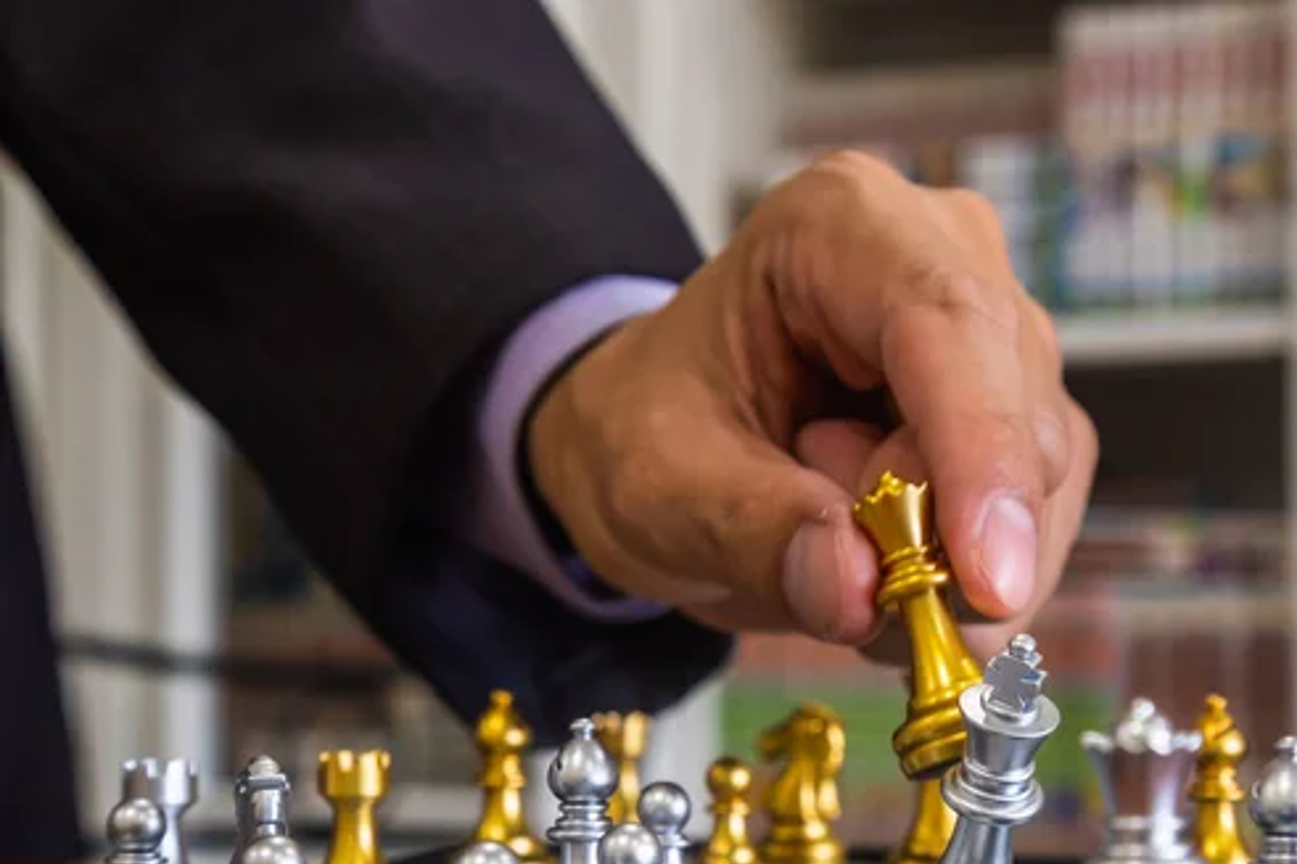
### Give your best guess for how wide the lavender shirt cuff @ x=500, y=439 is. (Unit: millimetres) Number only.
58

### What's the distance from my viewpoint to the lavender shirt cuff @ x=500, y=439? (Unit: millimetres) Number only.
680

